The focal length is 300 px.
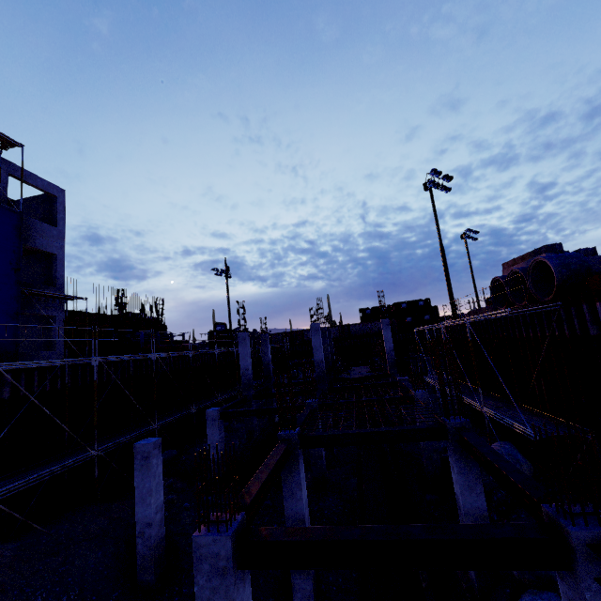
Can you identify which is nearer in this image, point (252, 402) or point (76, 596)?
point (76, 596)

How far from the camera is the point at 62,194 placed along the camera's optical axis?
20391 mm

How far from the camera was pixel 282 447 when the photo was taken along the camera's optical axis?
27.7 ft

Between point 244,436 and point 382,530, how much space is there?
20.5 meters

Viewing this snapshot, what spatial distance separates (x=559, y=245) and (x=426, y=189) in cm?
1047

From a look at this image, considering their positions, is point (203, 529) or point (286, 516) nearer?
point (203, 529)

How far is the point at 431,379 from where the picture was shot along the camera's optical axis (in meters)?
22.6

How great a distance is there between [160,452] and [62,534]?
479 centimetres

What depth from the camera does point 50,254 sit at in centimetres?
1925

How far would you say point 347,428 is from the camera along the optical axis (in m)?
24.9

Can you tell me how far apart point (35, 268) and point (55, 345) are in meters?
5.79

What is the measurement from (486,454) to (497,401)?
921cm

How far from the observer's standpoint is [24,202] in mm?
20969

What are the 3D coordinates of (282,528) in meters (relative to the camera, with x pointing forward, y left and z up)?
(4.63, 0.28, -3.51)

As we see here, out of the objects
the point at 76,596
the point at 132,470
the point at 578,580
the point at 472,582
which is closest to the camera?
the point at 578,580

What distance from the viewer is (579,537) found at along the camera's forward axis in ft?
11.9

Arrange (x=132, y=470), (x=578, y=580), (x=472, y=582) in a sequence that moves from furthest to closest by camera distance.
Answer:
(x=132, y=470)
(x=472, y=582)
(x=578, y=580)

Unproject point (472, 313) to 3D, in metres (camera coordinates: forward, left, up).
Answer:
(20.42, -11.71, -0.86)

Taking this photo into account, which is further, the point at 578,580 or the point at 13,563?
the point at 13,563

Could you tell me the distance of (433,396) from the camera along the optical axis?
29578 millimetres

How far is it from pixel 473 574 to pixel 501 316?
31.3ft

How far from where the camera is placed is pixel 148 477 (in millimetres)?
9867

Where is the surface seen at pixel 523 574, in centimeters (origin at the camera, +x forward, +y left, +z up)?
(698, -518, -636)
